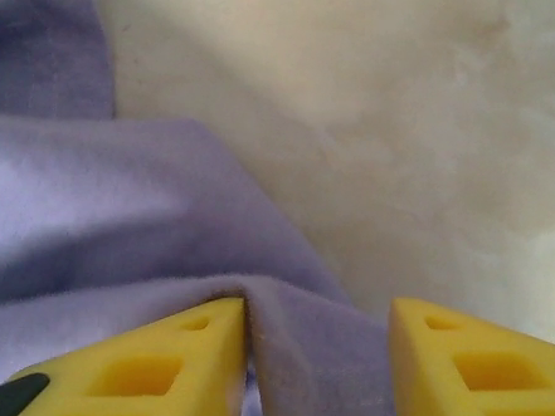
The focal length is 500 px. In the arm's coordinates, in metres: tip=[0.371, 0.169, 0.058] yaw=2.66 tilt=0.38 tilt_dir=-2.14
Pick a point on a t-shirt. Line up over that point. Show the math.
T-shirt: pixel (64, 206)
Where the gripper would land: (317, 302)
Error right in the picture ≈ -0.051 m
Error up in the picture ≈ 0.021 m
Picture right, in the arm's axes = (cos(yaw), sin(yaw)) = (cos(2.66), sin(2.66)) = (-0.886, 0.463)
Picture up, in the arm's axes = (-sin(yaw), cos(yaw)) = (-0.463, -0.886)
Move = error right * picture right + error up * picture up = -0.051 * (-0.886, 0.463) + 0.021 * (-0.463, -0.886) = (0.035, -0.042) m
Goal = tip + move = (0.371, 0.169) + (0.035, -0.042) = (0.406, 0.127) m
Length of the move = sqrt(0.035^2 + (-0.042)^2) = 0.055 m
Lined up before the move (within 0.02 m)? 0.055 >= 0.02, so no
